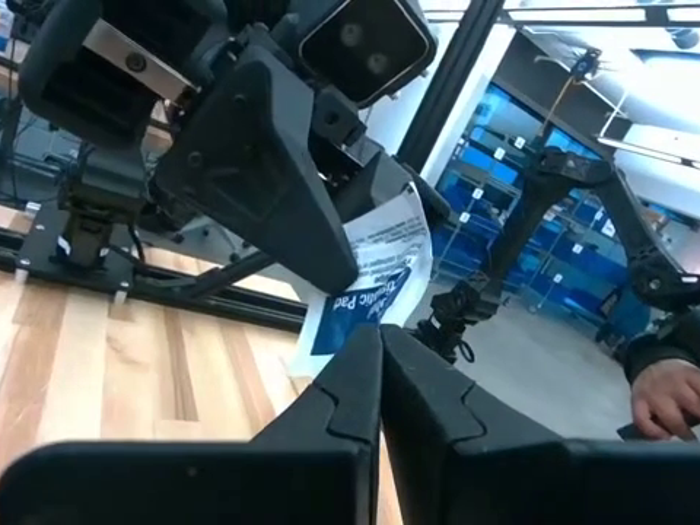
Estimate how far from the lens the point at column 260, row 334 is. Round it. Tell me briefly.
It's 66 centimetres away.

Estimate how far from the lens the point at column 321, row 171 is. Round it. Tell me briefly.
It's 20 centimetres away.

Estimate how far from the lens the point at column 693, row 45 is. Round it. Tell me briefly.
It's 369 centimetres away.

